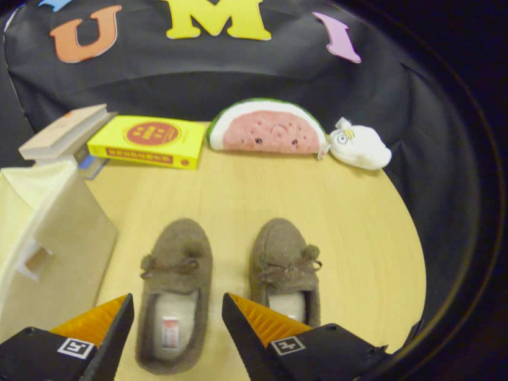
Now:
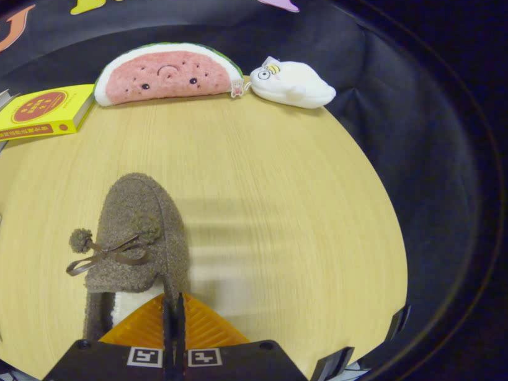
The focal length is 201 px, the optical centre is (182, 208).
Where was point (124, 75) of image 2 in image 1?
[243, 126]
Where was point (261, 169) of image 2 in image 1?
[342, 221]
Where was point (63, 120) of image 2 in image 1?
[187, 156]
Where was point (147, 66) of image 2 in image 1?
[263, 122]
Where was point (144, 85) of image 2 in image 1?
[258, 140]
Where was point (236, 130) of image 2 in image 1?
[324, 188]
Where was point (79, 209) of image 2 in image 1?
[218, 240]
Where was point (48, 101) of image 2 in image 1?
[162, 131]
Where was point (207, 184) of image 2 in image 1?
[311, 230]
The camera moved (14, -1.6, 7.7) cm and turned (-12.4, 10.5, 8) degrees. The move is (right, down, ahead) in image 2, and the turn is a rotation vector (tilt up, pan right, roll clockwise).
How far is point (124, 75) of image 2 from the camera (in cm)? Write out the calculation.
In image 1: (243, 126)
Lens distortion: too large to triangulate
Estimated depth ≈ 28.6 cm
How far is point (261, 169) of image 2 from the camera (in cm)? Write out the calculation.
In image 1: (342, 221)
Lens distortion: too large to triangulate
Estimated depth ≈ 27.8 cm
